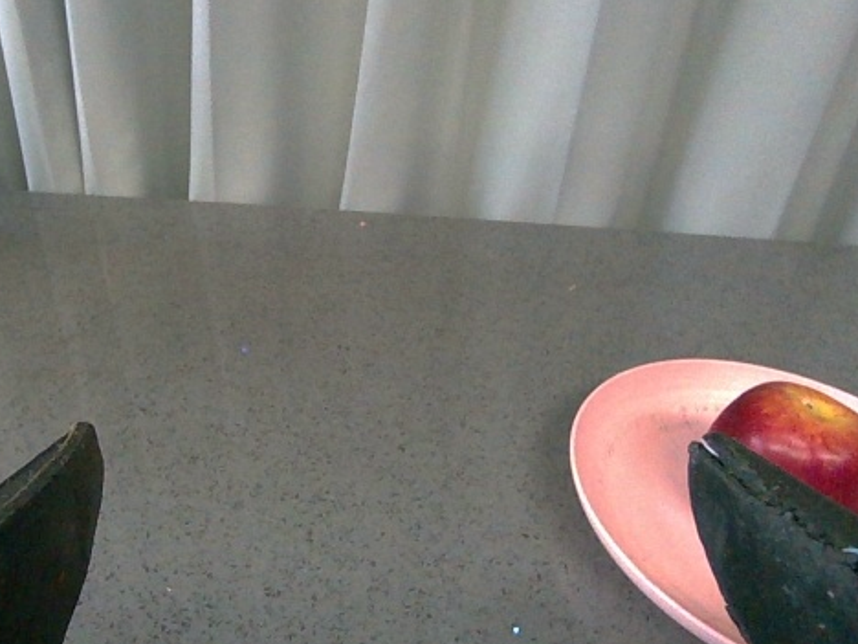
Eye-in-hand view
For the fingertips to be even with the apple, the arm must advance 0.200 meters.
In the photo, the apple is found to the right of the gripper.
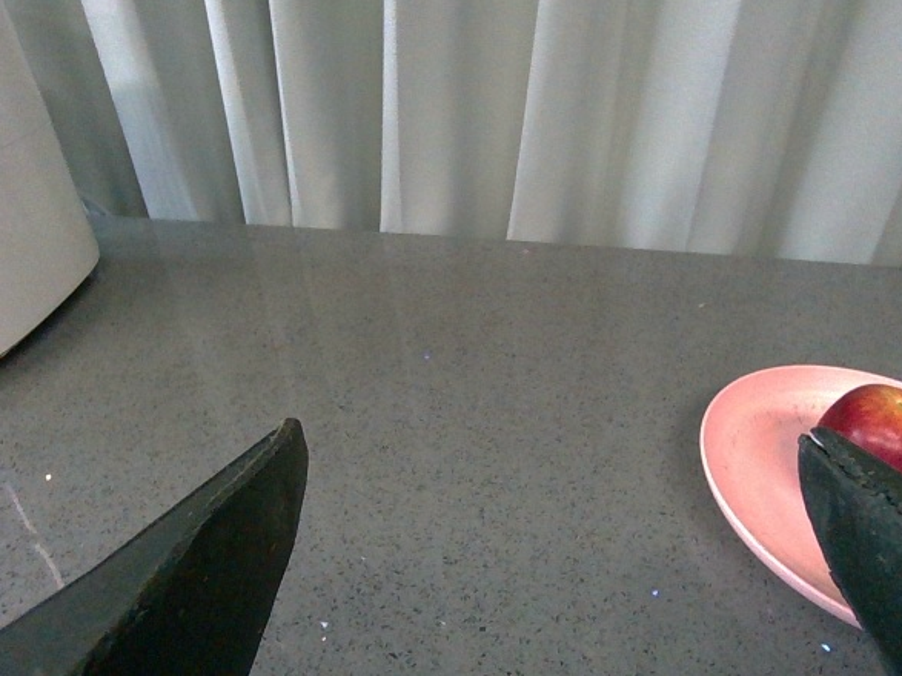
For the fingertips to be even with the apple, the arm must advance 0.199 meters.
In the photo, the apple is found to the right of the gripper.
